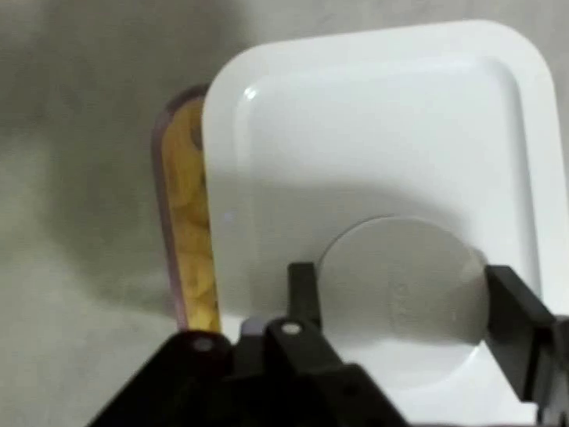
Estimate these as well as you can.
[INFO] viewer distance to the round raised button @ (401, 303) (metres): 0.163
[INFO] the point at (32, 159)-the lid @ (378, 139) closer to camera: lid @ (378, 139)
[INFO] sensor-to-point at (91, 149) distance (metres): 0.349
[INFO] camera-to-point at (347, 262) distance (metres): 0.165
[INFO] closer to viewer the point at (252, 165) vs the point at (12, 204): point at (252, 165)
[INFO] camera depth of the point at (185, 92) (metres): 0.343
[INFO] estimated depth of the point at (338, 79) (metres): 0.175
